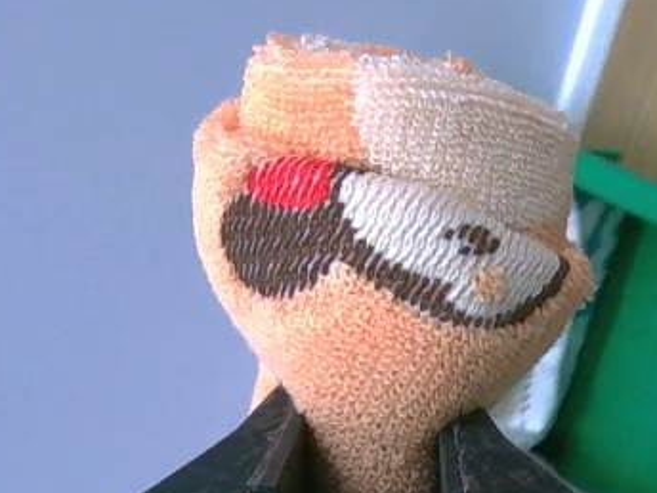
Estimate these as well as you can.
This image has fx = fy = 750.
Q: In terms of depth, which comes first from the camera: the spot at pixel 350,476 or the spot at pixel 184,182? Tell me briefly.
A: It's the spot at pixel 350,476.
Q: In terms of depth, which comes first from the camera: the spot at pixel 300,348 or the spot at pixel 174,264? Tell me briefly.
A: It's the spot at pixel 300,348.
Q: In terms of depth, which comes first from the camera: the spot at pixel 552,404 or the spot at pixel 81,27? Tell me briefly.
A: It's the spot at pixel 81,27.
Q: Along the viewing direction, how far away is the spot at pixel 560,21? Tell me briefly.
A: I'd estimate 34.6 cm.
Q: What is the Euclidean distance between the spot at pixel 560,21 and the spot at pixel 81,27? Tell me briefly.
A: Roughly 20.9 cm in a straight line.
